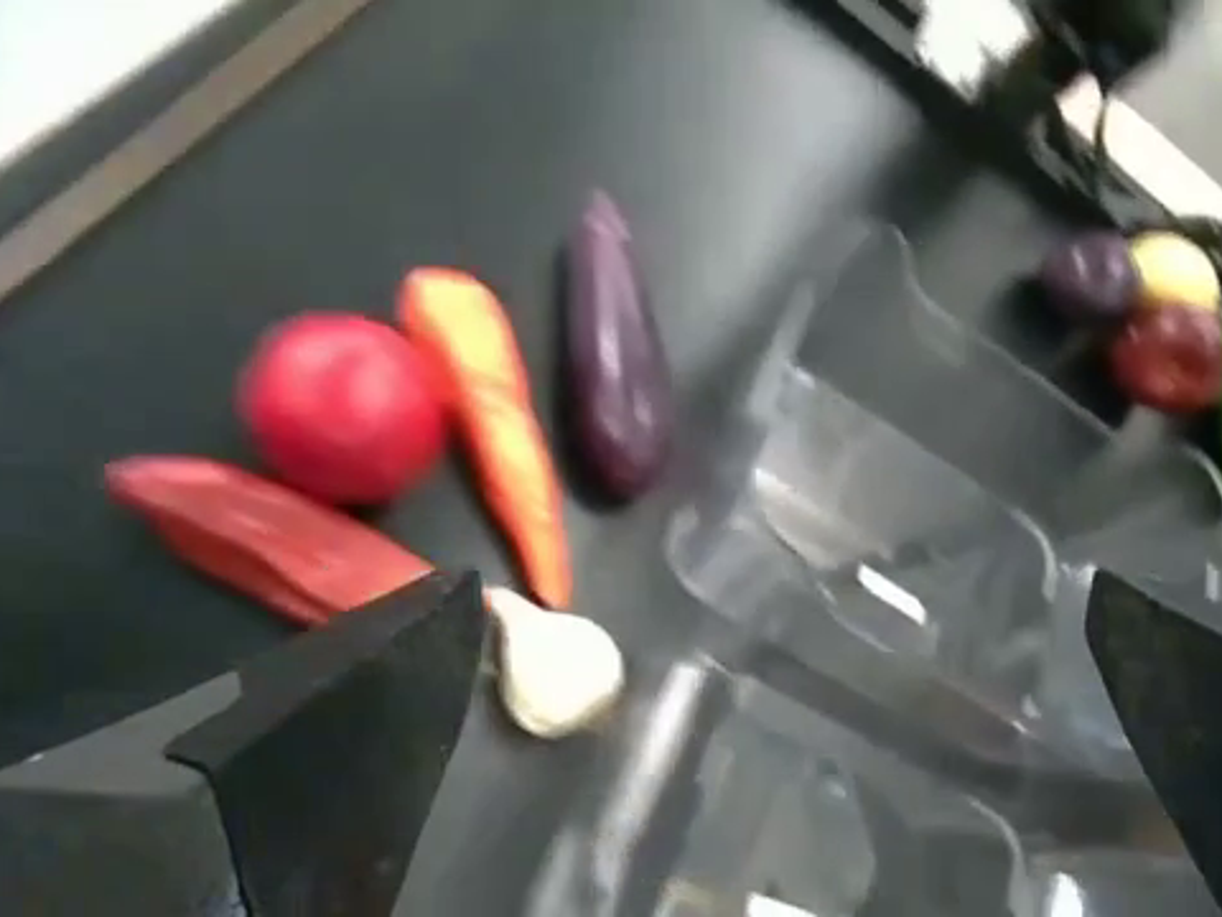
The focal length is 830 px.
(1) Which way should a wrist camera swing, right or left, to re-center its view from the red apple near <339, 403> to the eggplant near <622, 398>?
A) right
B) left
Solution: A
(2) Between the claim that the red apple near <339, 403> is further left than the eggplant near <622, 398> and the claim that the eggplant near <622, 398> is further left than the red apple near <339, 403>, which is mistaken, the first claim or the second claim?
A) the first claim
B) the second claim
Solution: B
